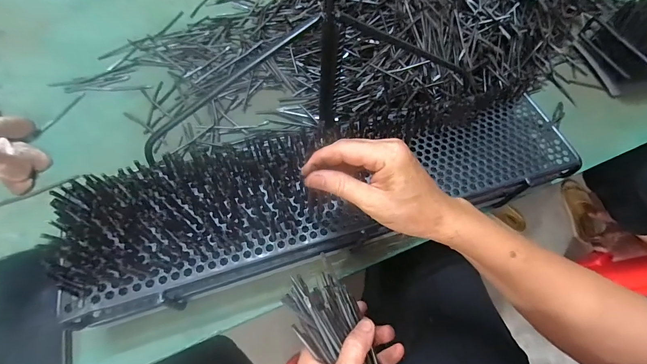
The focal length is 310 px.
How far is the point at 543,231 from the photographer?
1.135m

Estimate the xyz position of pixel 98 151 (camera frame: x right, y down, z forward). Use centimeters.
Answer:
(-33.0, -4.5, 46.3)

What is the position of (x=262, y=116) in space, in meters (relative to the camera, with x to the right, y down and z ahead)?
(-0.098, -0.106, 0.501)

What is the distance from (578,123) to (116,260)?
70.7 centimetres

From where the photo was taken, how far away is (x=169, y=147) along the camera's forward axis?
0.481 metres

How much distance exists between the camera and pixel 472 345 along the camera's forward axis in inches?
15.40

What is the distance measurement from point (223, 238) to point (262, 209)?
0.163ft

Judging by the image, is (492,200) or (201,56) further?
(201,56)

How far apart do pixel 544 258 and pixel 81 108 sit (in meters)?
0.645

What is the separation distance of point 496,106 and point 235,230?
38.6 cm

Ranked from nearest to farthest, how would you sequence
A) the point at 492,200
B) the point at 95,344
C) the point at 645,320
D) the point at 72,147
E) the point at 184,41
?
the point at 645,320
the point at 95,344
the point at 492,200
the point at 72,147
the point at 184,41

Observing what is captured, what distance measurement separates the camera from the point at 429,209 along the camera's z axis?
0.793ft

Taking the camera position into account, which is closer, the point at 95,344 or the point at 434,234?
the point at 434,234

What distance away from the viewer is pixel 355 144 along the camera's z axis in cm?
24.8

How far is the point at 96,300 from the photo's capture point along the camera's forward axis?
0.300 meters

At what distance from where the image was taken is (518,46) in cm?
53.0

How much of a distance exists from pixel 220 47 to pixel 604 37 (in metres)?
0.719

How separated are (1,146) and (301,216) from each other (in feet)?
1.484

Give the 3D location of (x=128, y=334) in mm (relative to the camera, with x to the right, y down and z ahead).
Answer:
(-219, 172, 359)

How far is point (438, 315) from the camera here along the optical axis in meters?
0.424

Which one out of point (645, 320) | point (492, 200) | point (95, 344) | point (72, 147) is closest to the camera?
point (645, 320)

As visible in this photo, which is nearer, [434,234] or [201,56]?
[434,234]

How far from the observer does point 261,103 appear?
51.6 centimetres
